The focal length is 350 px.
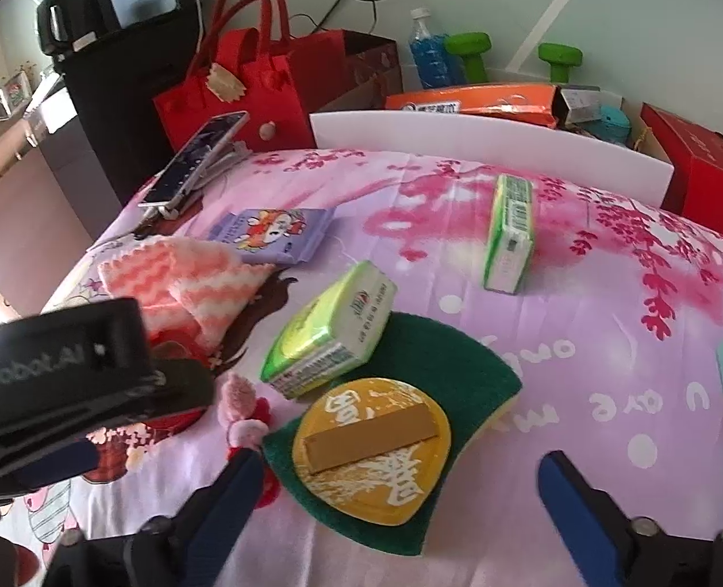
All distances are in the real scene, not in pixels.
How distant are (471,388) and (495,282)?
87 mm

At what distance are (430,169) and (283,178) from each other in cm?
14.4

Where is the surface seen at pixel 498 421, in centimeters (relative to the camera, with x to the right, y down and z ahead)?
(6.2, 5.8, 14.5)

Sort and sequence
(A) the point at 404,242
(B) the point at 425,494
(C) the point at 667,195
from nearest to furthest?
(B) the point at 425,494 → (A) the point at 404,242 → (C) the point at 667,195

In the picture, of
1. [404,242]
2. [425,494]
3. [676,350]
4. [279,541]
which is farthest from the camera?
[404,242]

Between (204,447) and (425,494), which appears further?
(204,447)

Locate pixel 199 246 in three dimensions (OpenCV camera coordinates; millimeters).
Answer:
(-99, -31, 199)

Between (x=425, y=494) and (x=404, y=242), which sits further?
(x=404, y=242)

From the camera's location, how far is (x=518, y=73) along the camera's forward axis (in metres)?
0.48

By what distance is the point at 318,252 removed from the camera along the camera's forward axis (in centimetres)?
24.7

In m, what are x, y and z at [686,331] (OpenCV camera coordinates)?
(0.205, 0.014, 0.154)

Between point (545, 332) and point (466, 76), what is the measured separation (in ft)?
1.66

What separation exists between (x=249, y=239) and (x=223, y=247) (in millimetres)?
33

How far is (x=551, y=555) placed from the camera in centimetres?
9.8

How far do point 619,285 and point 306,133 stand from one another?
14.91 inches

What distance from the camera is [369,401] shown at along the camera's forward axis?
0.377ft

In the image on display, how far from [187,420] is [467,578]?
0.16 metres

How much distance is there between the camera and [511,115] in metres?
0.30

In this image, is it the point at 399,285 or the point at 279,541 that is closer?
the point at 279,541

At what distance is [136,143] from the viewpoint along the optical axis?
48.1cm

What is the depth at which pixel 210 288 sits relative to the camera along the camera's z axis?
0.19m

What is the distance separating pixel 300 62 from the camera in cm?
35.5

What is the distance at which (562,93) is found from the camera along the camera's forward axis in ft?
0.85
